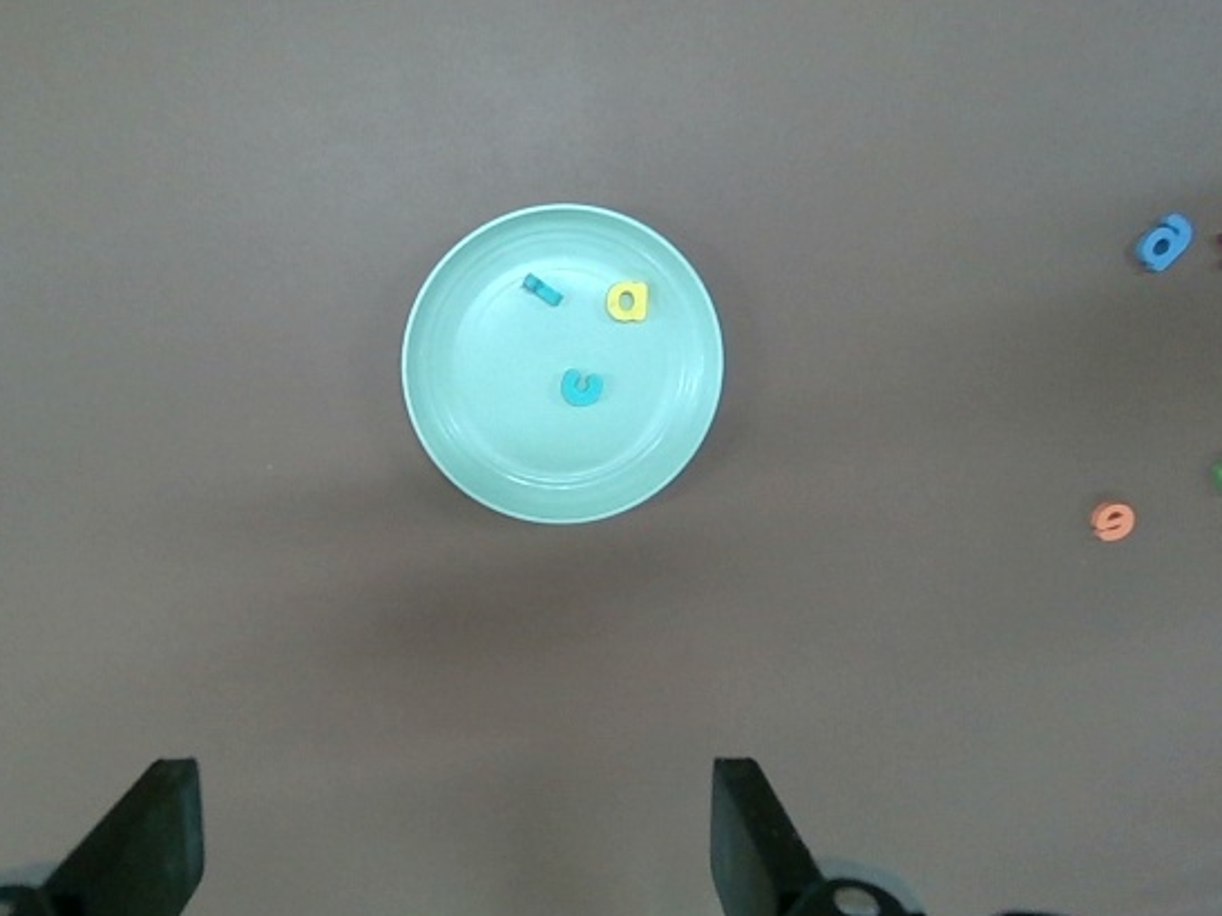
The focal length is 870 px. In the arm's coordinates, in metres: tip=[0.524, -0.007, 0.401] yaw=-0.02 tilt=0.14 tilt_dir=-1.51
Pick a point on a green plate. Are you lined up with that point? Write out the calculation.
Green plate: at (463, 407)
Where the gripper would land: (489, 403)
Error right in the image ≈ -0.017 m
Error up in the image ≈ -0.002 m
Image right, in the arm's axes = (cos(yaw), sin(yaw)) = (cos(-0.02), sin(-0.02)) = (1.000, -0.020)
Image up, in the arm's axes = (-sin(yaw), cos(yaw)) = (0.020, 1.000)
Move = error right × image right + error up × image up = -0.017 × (1.000, -0.020) + (-0.002) × (0.020, 1.000) = (-0.017, -0.002) m
New position = tip + move = (0.524, -0.007) + (-0.017, -0.002) = (0.507, -0.009) m
Length of the move = √((-0.017)² + (-0.002)²) = 0.017 m
Lined up (within 0.02 m)? 0.017 < 0.02, so yes
